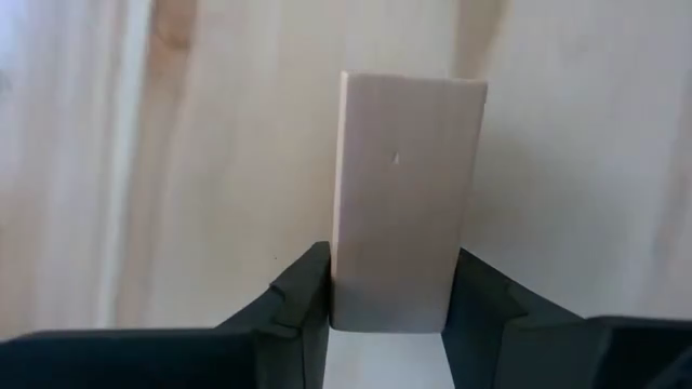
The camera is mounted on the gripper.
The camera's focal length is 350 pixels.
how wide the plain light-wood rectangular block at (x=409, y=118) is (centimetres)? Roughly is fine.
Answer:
3 cm
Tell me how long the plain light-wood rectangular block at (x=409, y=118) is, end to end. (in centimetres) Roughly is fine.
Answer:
6 cm
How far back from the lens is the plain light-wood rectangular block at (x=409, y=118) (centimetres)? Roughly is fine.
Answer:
7 cm
